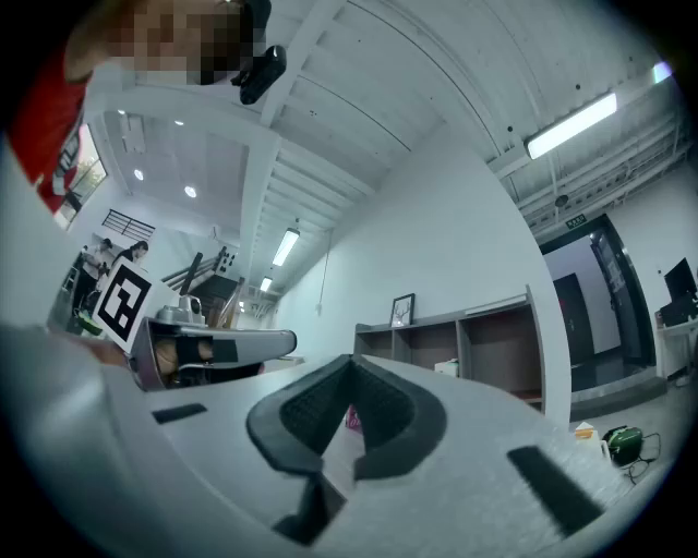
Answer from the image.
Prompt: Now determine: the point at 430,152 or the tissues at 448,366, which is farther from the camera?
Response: the point at 430,152

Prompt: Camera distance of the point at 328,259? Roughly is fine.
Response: 220cm

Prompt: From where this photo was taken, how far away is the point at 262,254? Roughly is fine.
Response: 330cm

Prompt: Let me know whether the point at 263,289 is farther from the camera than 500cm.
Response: no

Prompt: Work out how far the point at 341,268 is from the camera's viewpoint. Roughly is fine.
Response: 178cm

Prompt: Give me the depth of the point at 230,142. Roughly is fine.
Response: 165cm

